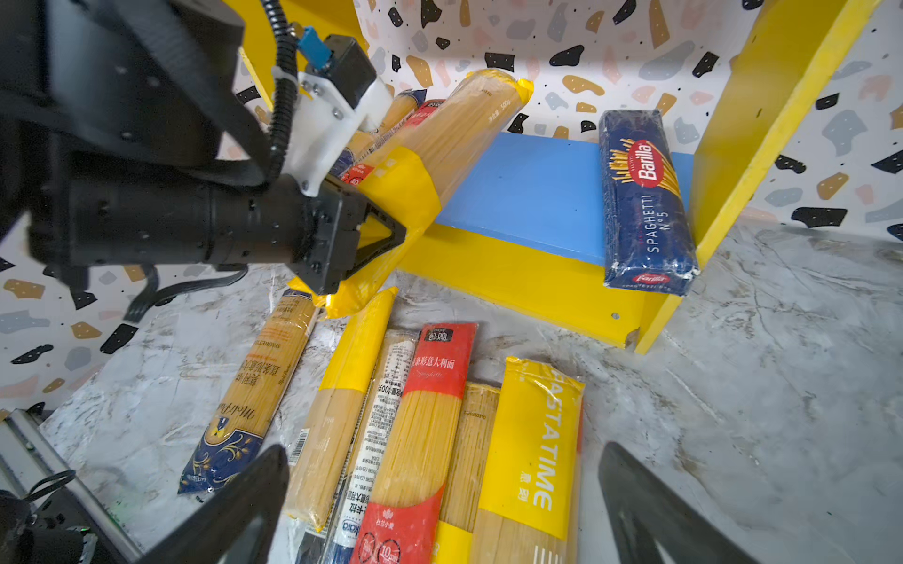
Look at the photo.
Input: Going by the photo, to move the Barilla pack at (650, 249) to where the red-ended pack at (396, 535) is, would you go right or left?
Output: left
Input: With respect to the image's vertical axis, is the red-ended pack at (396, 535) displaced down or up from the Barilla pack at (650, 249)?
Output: down
